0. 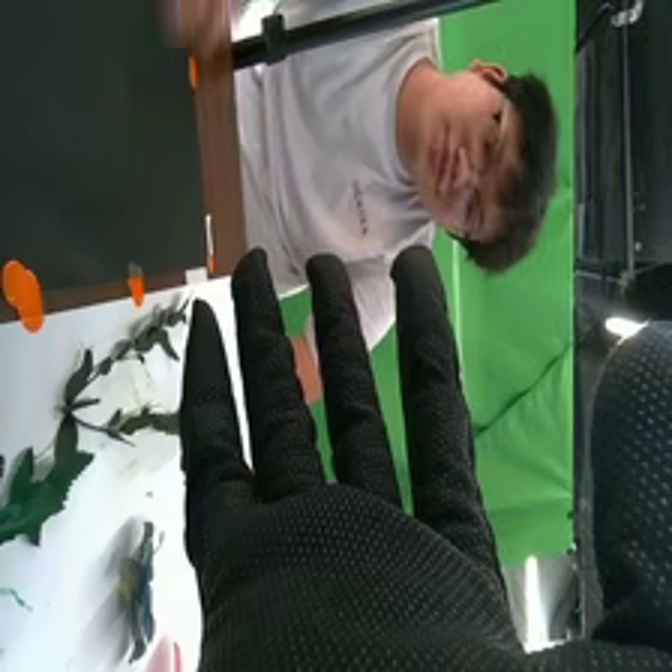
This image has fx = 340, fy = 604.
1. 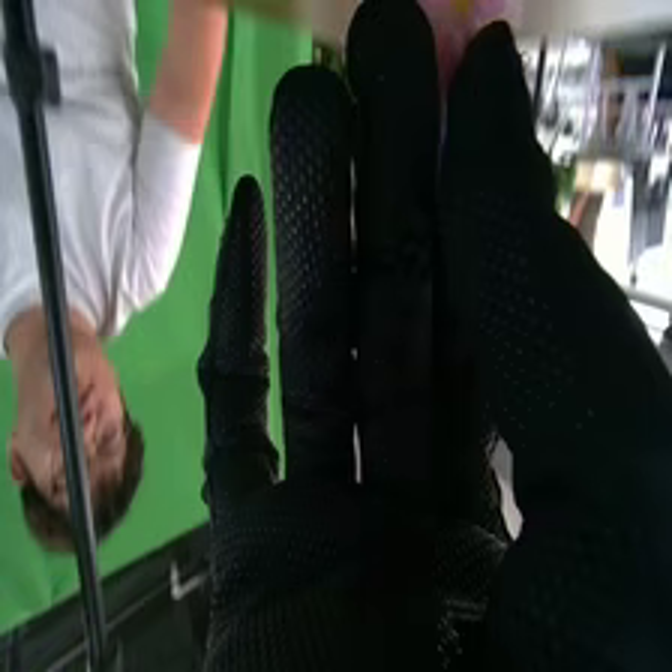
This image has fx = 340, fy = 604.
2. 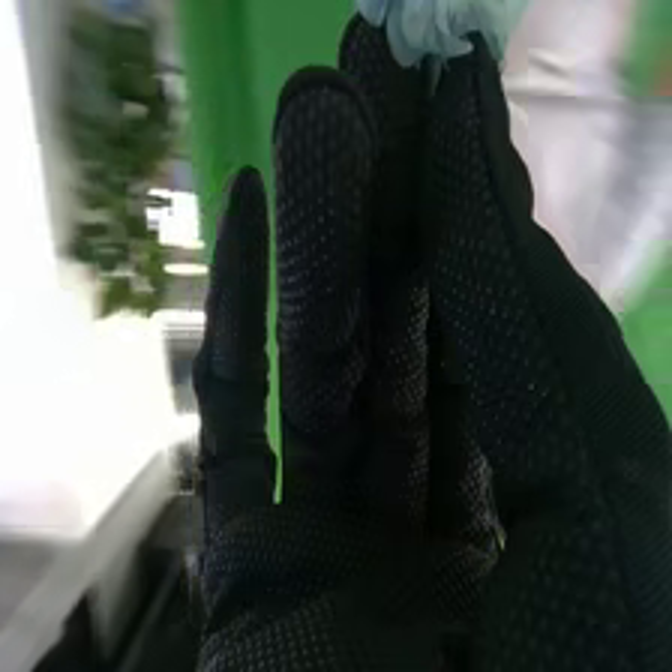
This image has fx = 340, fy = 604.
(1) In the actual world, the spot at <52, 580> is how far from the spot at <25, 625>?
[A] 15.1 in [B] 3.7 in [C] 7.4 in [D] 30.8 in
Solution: C
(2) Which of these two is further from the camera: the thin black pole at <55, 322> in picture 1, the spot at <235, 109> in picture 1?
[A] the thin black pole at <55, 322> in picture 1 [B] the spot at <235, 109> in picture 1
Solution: B
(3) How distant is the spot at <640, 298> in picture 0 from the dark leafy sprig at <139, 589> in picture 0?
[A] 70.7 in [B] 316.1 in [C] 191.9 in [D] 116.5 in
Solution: D
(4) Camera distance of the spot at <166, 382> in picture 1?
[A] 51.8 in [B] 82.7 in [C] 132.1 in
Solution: A
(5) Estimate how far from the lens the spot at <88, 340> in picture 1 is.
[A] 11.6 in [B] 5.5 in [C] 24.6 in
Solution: C
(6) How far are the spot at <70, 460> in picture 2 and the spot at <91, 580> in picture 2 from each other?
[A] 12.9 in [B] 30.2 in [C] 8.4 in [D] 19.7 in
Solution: D
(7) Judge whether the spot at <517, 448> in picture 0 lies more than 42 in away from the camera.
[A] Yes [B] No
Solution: A
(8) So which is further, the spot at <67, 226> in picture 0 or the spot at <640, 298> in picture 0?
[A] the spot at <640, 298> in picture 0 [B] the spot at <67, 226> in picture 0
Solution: A
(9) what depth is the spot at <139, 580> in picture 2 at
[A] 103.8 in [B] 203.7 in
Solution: A
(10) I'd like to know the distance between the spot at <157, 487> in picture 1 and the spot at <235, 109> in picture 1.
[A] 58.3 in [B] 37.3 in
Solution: B
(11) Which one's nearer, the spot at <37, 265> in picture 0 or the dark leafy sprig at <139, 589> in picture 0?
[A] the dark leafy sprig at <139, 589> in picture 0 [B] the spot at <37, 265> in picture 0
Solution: B
